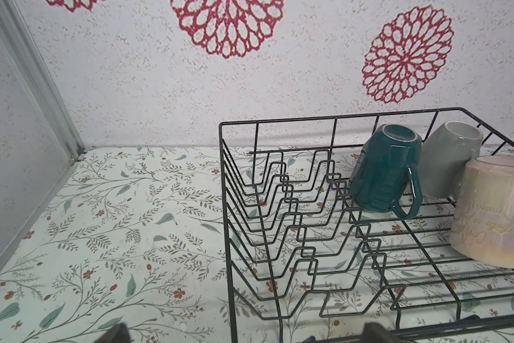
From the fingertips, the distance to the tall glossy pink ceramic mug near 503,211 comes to 36.7 centimetres.
